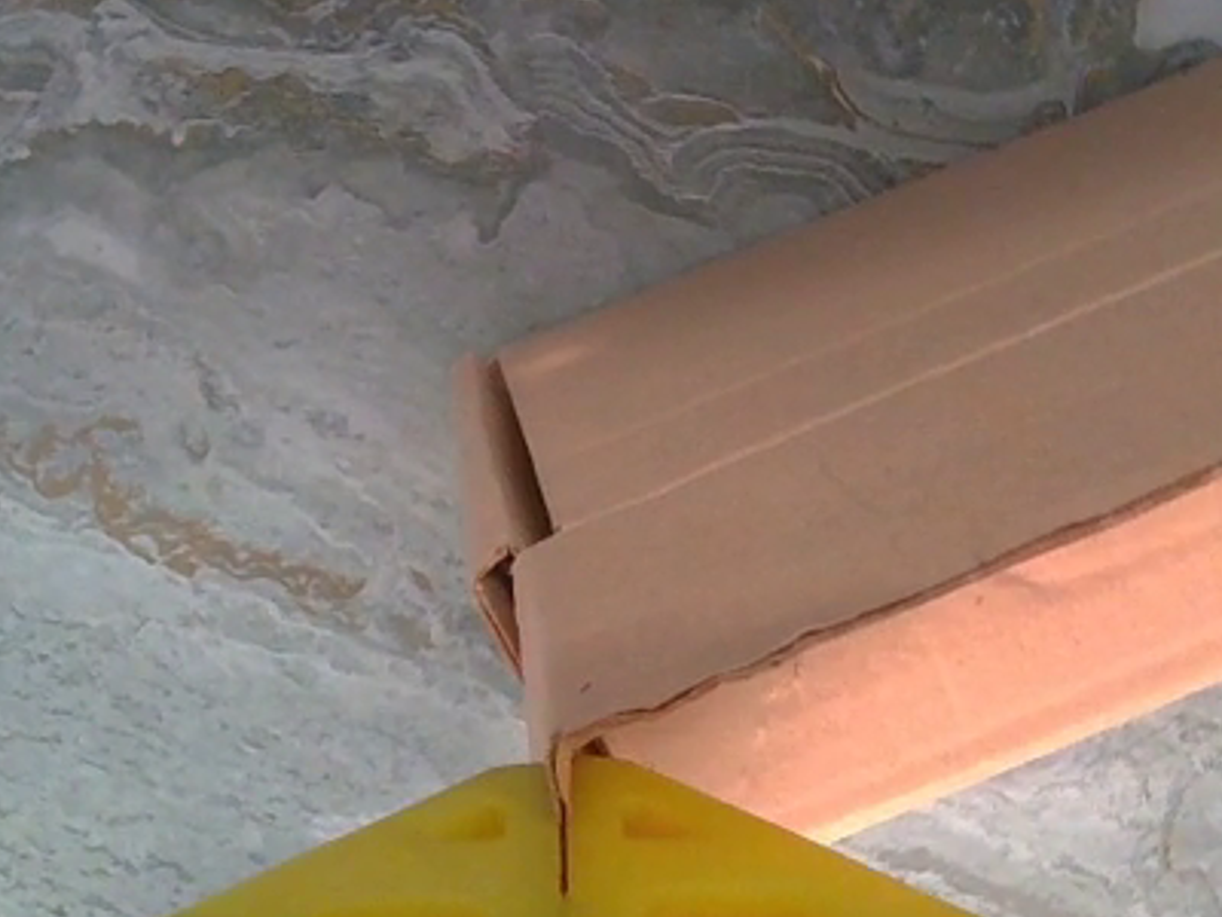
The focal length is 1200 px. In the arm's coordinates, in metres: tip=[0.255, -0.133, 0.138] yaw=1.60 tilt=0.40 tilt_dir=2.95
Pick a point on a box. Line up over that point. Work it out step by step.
Box: pixel (1107, 414)
Going straight down, the gripper lands at: (493, 541)
Gap right in the image ≈ 0.052 m
Gap up in the image ≈ 0.030 m
Image right, in the arm's axes = (cos(yaw), sin(yaw)) = (cos(1.60), sin(1.60)) = (-0.029, 1.000)
Image up, in the arm's axes = (-sin(yaw), cos(yaw)) = (-1.000, -0.029)
Move = gap right × image right + gap up × image up = 0.052 × (-0.029, 1.000) + 0.030 × (-1.000, -0.029) = (-0.032, 0.051) m
Target = tip + move = (0.255, -0.133) + (-0.032, 0.051) = (0.223, -0.082) m
Length of the move = √((-0.032)² + 0.051²) = 0.060 m
Lined up already (within 0.02 m)? 0.060 ≥ 0.02, so no
